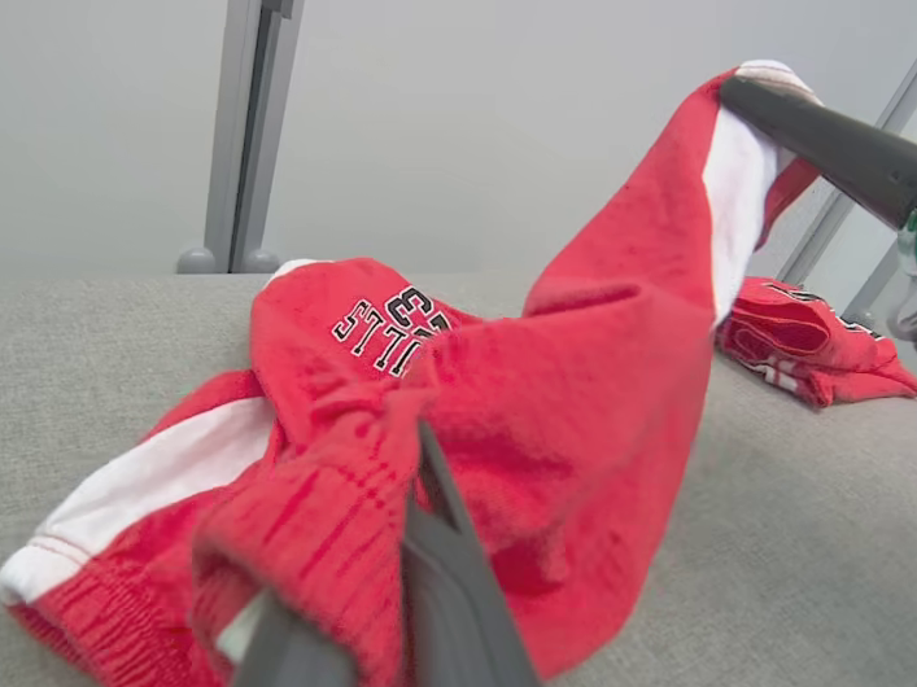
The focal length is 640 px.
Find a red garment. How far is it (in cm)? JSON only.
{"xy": [817, 354], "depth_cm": 39.8}
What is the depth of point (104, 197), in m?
0.577
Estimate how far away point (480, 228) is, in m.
0.812
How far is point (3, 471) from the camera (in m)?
0.211
